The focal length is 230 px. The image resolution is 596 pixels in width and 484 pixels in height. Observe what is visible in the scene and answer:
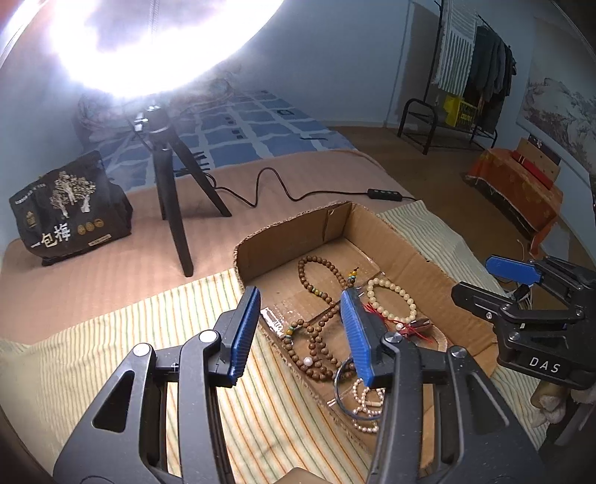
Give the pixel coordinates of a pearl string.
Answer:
(366, 402)

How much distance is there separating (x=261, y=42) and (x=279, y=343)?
1.558 meters

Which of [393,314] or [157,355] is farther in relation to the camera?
[393,314]

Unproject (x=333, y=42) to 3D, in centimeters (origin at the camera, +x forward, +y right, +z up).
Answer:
(116.9, 24.4, 134.6)

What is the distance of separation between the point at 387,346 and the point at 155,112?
271 mm

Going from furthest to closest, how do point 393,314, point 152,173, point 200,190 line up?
point 152,173 → point 200,190 → point 393,314

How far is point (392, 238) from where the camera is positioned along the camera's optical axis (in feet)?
0.828

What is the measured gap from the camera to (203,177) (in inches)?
11.03

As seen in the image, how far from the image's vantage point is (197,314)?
223 mm

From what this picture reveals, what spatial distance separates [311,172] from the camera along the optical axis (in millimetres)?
449

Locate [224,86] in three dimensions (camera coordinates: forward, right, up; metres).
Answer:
(0.789, -0.312, 0.630)

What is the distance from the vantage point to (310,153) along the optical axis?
51.2cm

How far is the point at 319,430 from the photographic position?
0.486 feet

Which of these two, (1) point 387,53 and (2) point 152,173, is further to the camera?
(1) point 387,53

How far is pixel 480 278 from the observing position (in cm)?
28.3

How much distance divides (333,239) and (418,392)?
10.37 inches

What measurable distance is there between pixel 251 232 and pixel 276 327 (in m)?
0.154

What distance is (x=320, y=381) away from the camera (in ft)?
0.593
